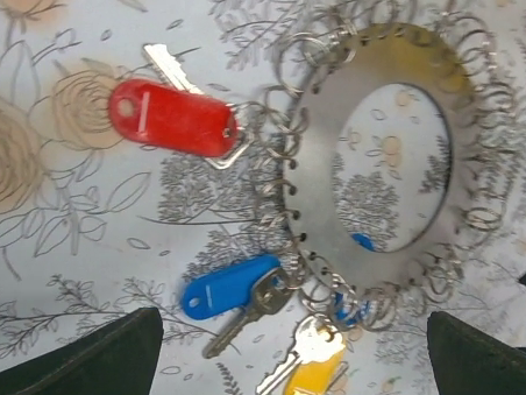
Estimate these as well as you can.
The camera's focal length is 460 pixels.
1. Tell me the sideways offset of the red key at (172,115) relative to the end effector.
4.5 centimeters left, approximately.
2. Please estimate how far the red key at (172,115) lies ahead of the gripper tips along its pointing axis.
About 6.8 centimeters, forward only.
